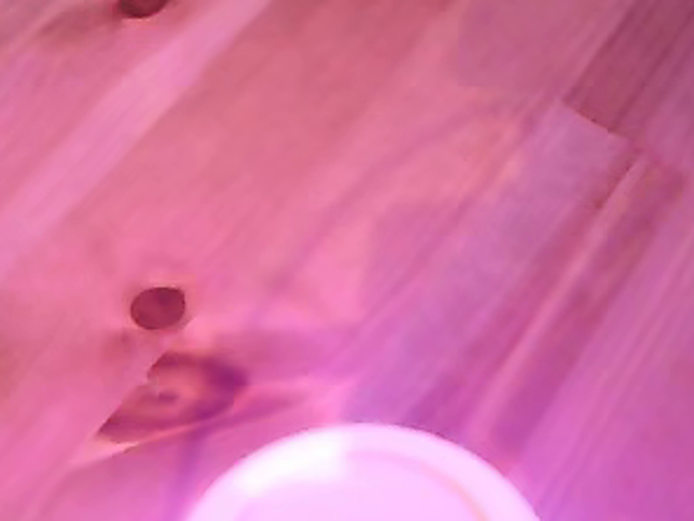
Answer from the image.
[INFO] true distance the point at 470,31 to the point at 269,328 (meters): 0.127
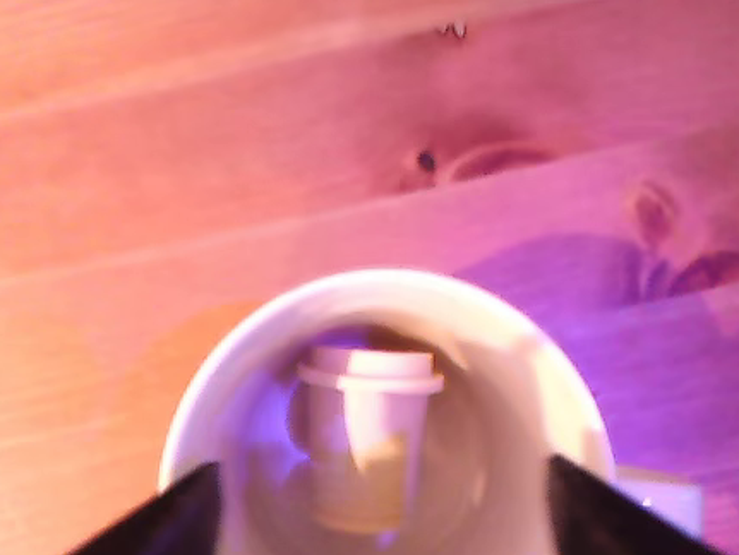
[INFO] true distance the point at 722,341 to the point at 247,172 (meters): 0.150
